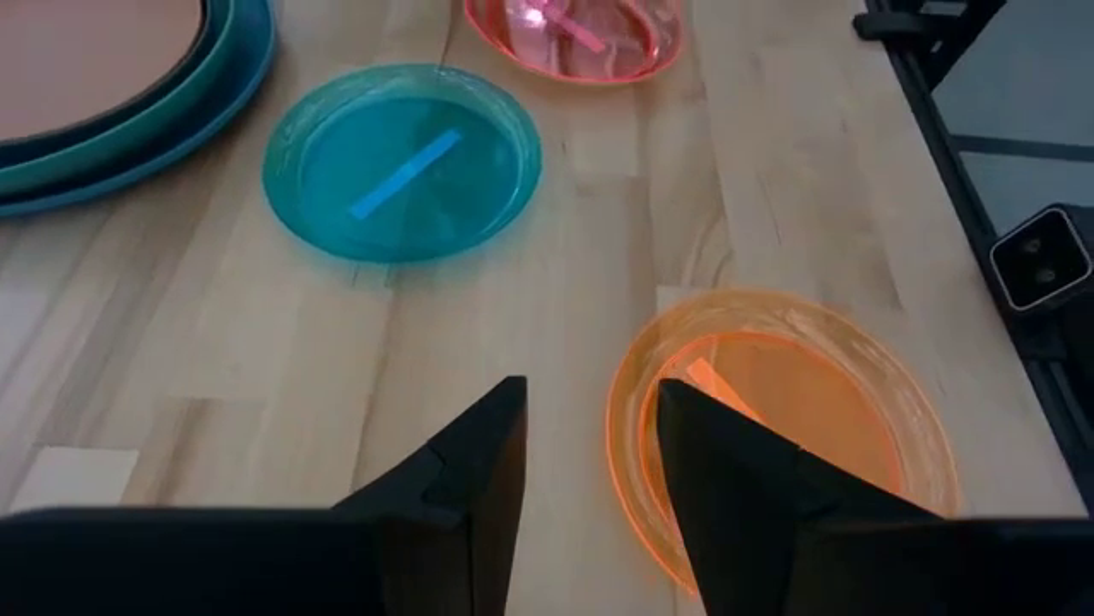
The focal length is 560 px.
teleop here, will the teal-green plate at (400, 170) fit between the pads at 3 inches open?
No.
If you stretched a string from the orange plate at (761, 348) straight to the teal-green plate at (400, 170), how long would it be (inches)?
8.8
